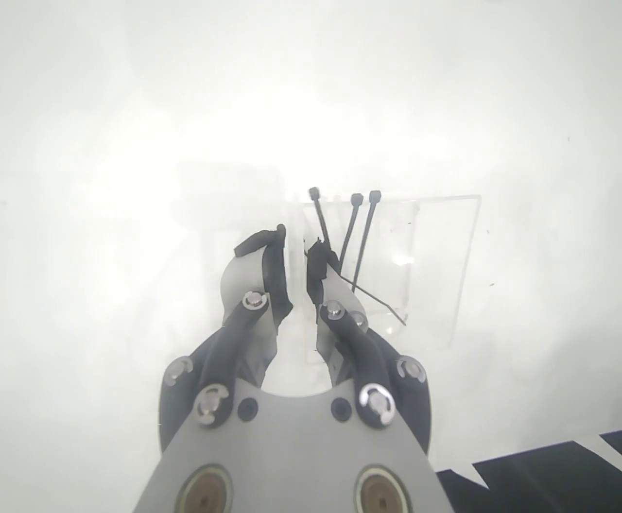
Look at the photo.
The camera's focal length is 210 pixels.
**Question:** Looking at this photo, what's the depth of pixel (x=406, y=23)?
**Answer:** 4.8in.

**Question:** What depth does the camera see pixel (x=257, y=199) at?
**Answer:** 5.5in.

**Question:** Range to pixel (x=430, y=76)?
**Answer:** 5.2in.

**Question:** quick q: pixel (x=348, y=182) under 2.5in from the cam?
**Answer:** Nope.

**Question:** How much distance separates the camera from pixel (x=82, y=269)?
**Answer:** 5.4in.

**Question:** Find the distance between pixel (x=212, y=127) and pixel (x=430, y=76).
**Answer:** 5.3in.

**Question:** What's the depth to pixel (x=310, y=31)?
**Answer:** 4.7in.

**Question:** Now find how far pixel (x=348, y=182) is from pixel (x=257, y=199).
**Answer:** 2.4in.

